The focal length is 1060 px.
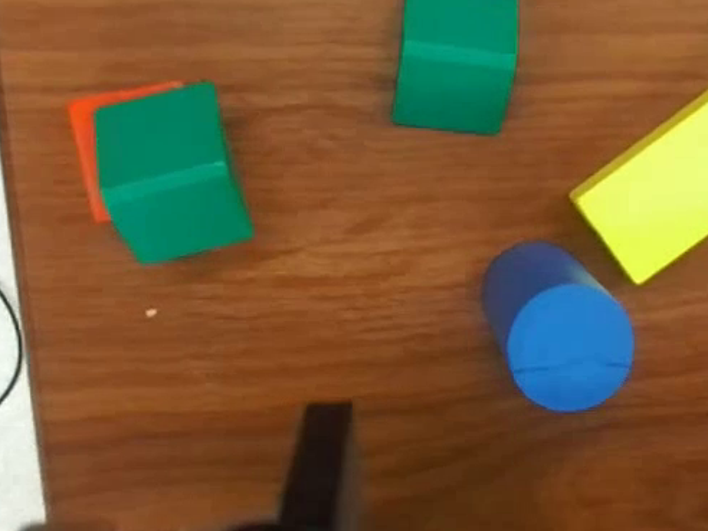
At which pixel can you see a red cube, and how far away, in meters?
[82, 131], 0.270 meters

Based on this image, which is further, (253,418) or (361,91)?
(253,418)

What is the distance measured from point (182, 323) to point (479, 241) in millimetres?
89

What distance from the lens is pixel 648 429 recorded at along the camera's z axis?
0.31 metres

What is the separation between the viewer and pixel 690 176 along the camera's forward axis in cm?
27.7

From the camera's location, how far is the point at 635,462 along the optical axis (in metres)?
0.31

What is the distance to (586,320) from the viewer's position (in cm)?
22.6

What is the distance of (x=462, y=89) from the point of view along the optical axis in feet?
0.91

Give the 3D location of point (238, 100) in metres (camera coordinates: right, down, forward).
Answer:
(-0.031, -0.045, 0.297)

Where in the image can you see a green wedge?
(456,56)

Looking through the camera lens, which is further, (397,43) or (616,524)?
(616,524)

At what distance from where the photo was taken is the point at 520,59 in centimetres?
29.0

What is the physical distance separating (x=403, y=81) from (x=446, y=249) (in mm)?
51

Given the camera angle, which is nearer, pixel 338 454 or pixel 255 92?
pixel 338 454

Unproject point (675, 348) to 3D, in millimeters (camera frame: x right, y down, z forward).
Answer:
(96, 25, 305)

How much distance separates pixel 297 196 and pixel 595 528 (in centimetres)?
13.6

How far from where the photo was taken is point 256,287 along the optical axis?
0.31 meters

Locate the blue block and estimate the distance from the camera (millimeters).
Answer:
[573,351], 228 millimeters

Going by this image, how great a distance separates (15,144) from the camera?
11.92 inches
